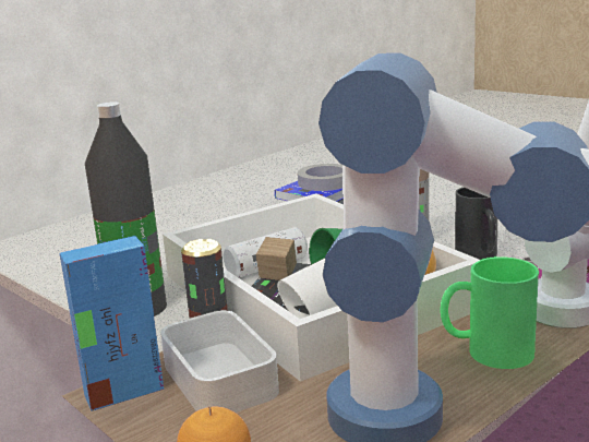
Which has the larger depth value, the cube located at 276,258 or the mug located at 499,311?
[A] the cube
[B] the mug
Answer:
A
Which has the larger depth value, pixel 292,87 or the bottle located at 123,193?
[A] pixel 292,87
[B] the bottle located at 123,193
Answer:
A
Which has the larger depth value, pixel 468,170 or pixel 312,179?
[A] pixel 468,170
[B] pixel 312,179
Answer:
B
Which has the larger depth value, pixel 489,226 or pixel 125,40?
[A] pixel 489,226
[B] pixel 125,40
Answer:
B
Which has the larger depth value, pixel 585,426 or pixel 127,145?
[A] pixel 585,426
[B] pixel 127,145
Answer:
A
